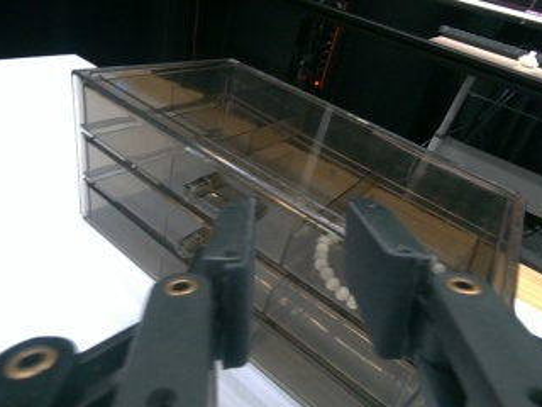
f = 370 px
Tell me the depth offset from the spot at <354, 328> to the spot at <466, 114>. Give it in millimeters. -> Depth difference is 1392 mm.
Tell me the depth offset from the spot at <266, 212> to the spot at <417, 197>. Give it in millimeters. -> Depth difference is 92 mm.
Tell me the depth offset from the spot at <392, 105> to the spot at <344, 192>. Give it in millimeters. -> Depth difference is -1371 mm.
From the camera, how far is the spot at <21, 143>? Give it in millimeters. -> About 312 mm.
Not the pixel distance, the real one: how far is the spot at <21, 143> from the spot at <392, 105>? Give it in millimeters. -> Looks like 1584 mm.
